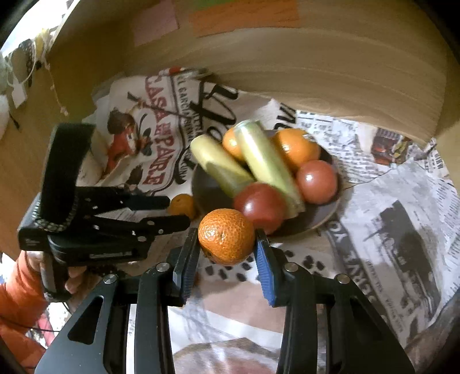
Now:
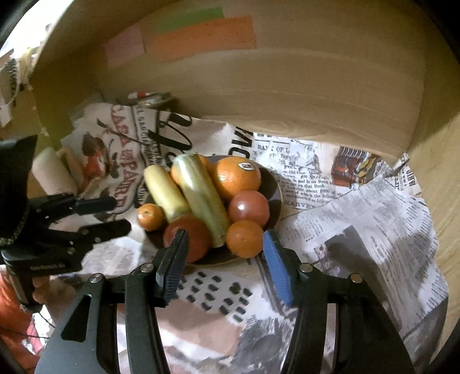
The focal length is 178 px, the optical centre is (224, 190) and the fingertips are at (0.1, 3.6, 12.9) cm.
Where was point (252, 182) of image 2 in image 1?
[314, 154]
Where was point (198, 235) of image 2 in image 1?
[272, 205]
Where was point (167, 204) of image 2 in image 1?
[227, 175]
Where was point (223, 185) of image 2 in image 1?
[289, 155]
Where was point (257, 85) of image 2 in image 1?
[301, 63]
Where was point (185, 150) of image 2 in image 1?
[228, 125]
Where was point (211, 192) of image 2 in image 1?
[280, 160]
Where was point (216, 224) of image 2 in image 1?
[289, 193]
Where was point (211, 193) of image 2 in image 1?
[280, 161]
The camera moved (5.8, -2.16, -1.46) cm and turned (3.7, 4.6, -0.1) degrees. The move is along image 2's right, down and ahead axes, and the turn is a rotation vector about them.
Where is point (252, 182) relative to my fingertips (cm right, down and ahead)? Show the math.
Same point in image 1: (314, 154)
Lens distortion: too large to triangulate
Estimated depth ≈ 21.4 cm
Right of the camera = (x − centre x) × depth ÷ focal length = (252 − 224) × 21.4 ÷ 178 = 3.4 cm
Down from the camera = (y − centre y) × depth ÷ focal length = (182 − 190) × 21.4 ÷ 178 = -1.0 cm
From the fingertips = (right, down, depth) − fingertips = (3.4, -1.0, 21.4) − (0.1, 3.6, 12.9) = (3.3, -4.6, 8.5) cm
Between the fingers? no
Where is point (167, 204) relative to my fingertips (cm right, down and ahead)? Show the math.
Same point in image 1: (227, 175)
Lens distortion: small
Corrected for the turn = (227, 175) rotated by (-3.7, -4.6, 0.1) degrees = (213, 187)
Shift in x = 213 − 167 = 46 px
Pixels from centre = 213 − 224 = -11 px
Depth = (focal length × move right − pixels from centre × move ahead) ÷ shift = (178 × 5.8 − (-11) × (-1.46)) ÷ 46 = (1032.4 − 16.06) ÷ 46 = 1016.34 ÷ 46 = 22.1 cm
Right of the camera ≈ -7.3 cm
Down from the camera ≈ 1.8 cm
From the fingertips = (right, down, depth) − fingertips = (-7.3, 1.8, 22.1) − (0.1, 3.6, 12.9) = (-7.4, -1.8, 9.2) cm
Between the fingers? no
